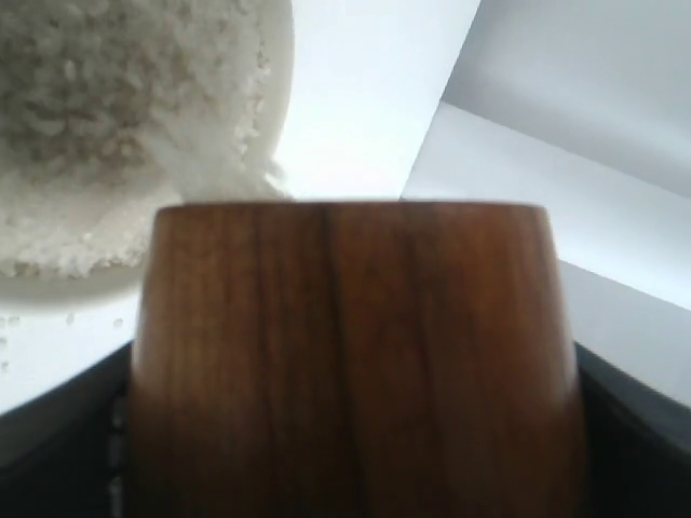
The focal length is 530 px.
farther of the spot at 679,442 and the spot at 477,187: The spot at 477,187.
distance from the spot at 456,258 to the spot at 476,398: 19 mm.
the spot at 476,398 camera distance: 72 mm.
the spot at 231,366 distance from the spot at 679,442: 61 mm.
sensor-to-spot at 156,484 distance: 76 mm.
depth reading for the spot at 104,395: 86 mm.
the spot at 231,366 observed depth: 71 mm.
